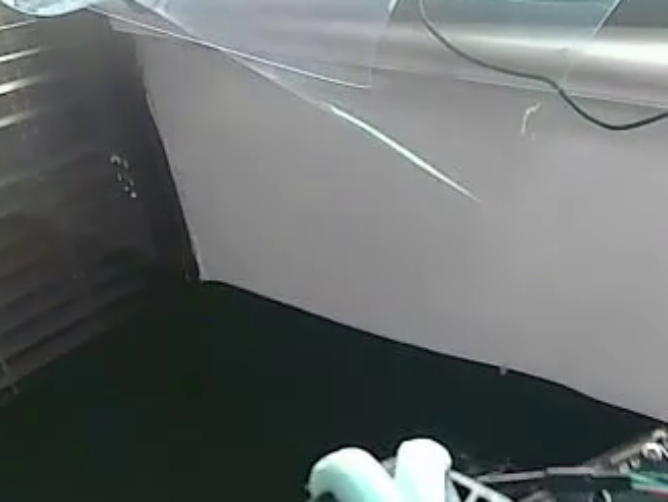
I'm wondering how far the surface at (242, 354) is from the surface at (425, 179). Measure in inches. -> 11.6
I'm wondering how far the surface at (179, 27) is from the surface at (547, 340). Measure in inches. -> 13.1
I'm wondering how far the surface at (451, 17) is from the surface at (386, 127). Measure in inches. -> 3.9
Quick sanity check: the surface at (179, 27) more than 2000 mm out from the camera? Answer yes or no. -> No.
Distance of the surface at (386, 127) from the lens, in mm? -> 651
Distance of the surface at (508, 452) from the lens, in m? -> 0.661
